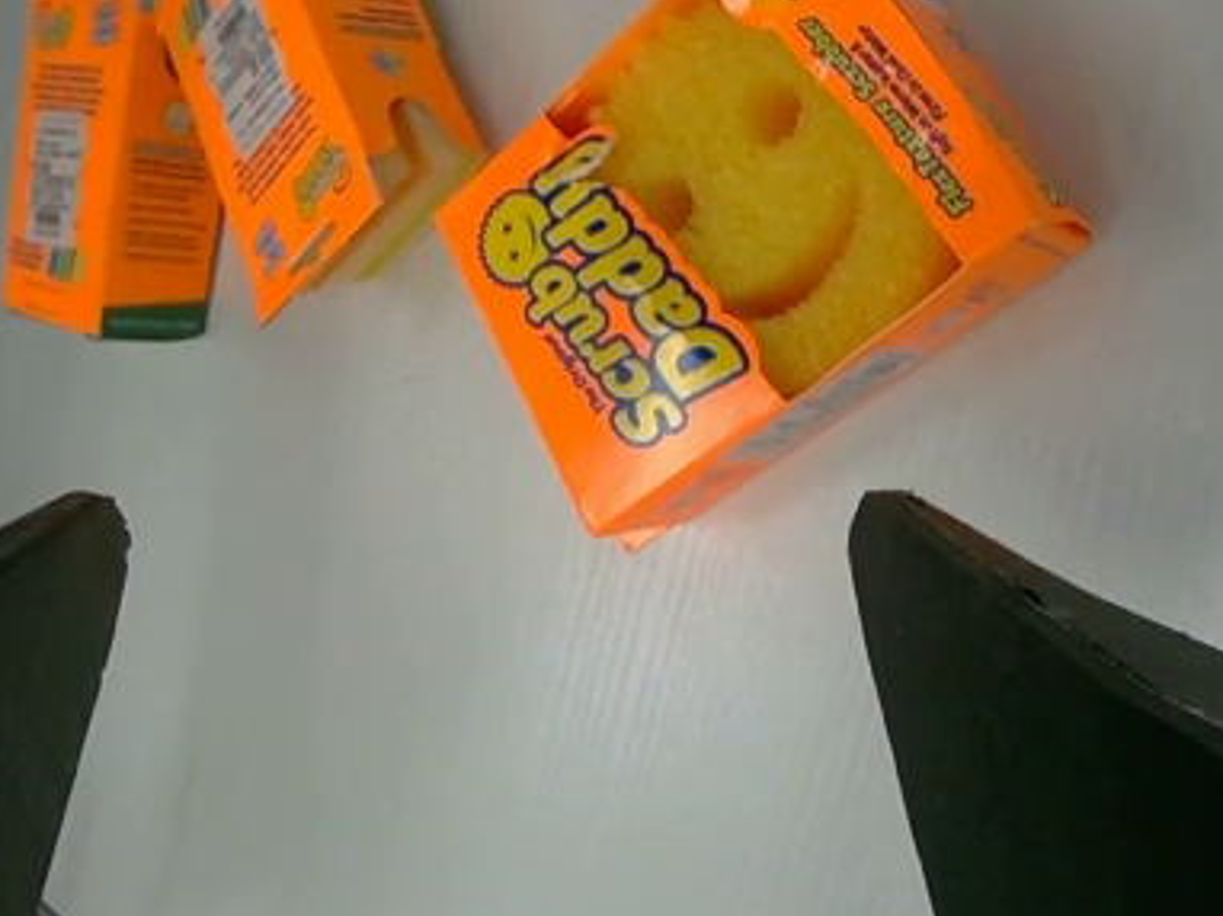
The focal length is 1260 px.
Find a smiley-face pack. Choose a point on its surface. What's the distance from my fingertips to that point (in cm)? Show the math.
Where the fingertips would meet: at (480, 514), depth ≈ 14.9 cm
Smiley-face pack: at (769, 254), depth ≈ 29.3 cm
Ahead = object depth − fingertip depth = 29.3 − 14.9 = 14.4 cm
Right of the fingertips ≈ 6.4 cm
Down from the fingertips ≈ -4.1 cm
Straight-line distance = √(ahead² + right² + down²) = √(14.4² + 6.4² + (-4.1)²) = 16.3 cm
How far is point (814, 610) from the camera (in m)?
0.321
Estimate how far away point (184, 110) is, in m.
0.450
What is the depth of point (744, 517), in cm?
33.4
